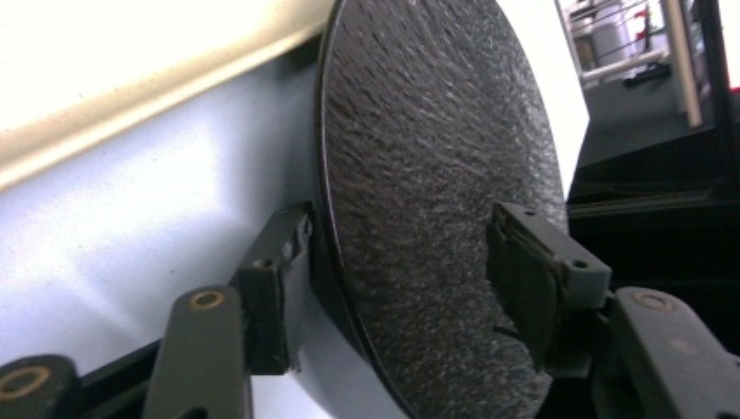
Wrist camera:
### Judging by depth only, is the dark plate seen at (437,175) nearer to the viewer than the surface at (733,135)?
Yes

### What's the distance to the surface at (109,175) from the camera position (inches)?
3 inches

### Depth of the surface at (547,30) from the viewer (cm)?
37 centimeters

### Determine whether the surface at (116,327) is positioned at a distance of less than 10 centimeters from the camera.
Yes

